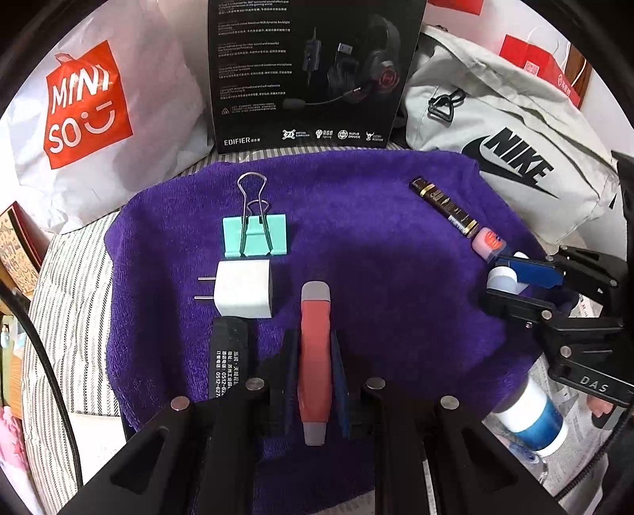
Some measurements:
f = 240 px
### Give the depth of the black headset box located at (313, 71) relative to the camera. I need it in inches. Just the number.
7.0

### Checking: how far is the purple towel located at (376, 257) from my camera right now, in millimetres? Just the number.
169

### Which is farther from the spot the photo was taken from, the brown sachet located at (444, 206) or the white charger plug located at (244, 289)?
brown sachet

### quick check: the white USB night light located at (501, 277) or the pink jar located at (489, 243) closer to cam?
white USB night light

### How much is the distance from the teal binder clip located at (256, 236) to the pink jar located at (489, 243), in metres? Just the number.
0.189

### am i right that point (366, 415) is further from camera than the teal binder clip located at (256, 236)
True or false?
False.

